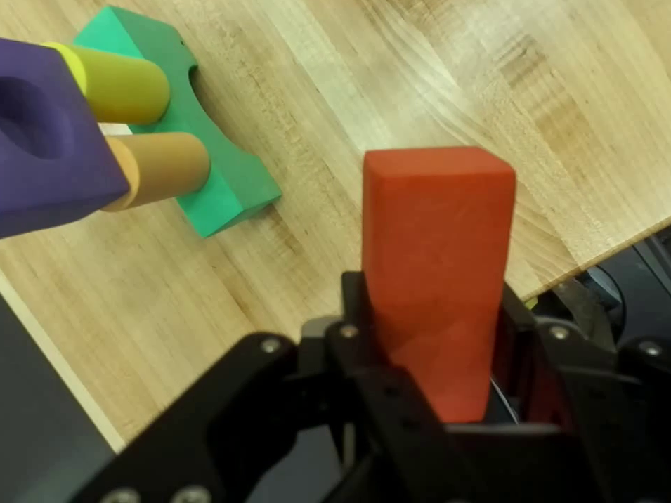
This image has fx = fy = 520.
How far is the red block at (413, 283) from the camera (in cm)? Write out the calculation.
True size ≈ 3.8 cm
Edge pixels: (365, 283), (503, 285)
Size in pixels = √((503 - 365)² + (285 - 283)²) = 138 px
Distance = focal length · true size / size in pixels = 520 · 3.8 / 138 = 14.3 cm
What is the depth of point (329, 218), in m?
0.392
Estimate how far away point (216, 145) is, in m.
0.338
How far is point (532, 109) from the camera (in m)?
0.338
